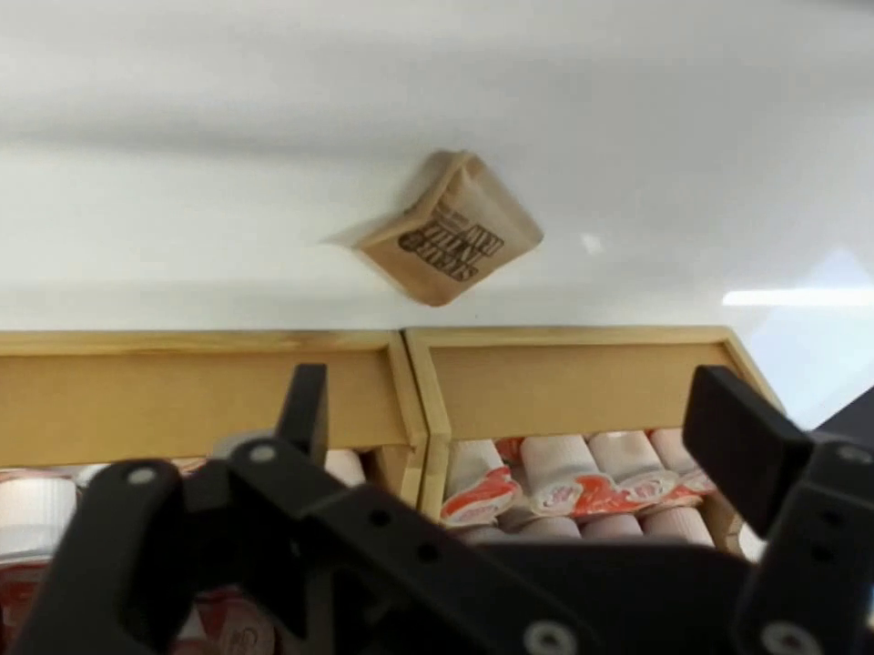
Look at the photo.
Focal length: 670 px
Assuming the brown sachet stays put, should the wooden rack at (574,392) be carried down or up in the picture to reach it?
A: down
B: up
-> B
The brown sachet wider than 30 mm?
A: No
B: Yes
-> B
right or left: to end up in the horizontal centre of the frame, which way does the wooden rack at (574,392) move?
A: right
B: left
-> B
